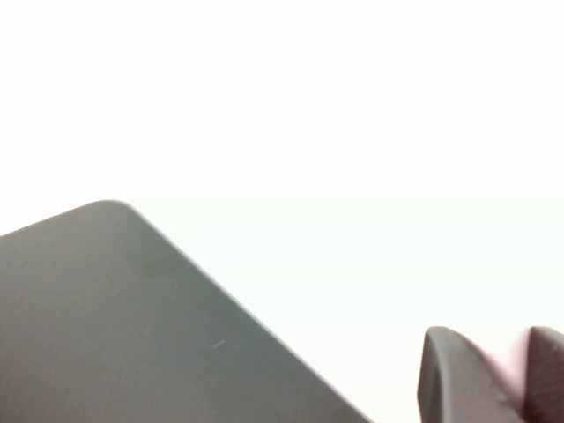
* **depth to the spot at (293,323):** 49.7 cm
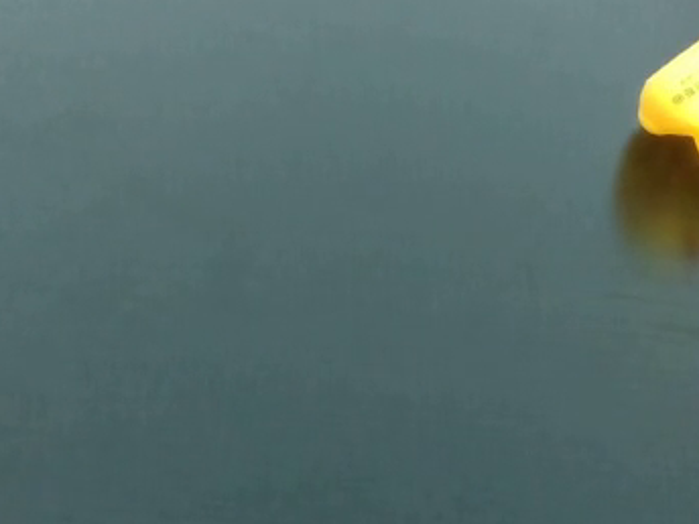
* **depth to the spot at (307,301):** 32.7 cm
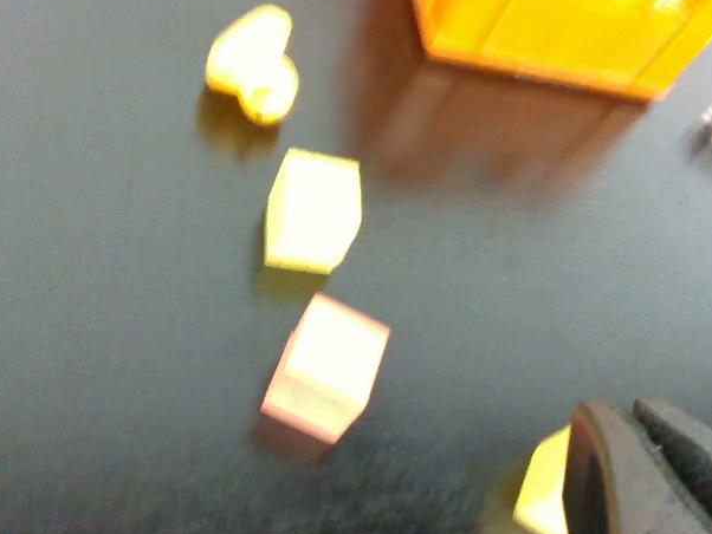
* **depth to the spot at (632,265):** 45.3 cm
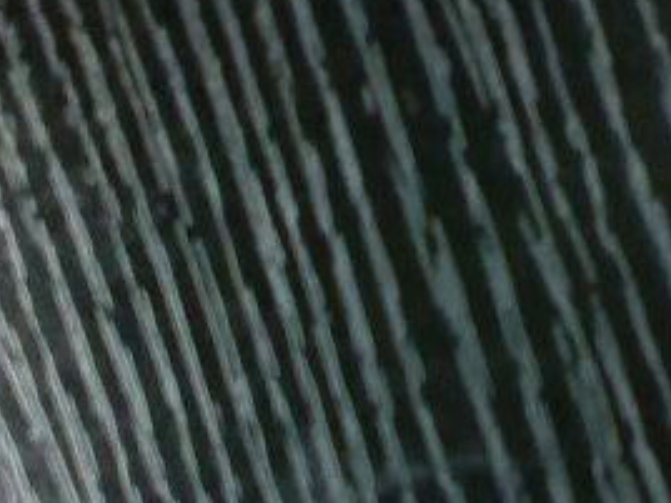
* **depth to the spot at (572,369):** 12.3 cm
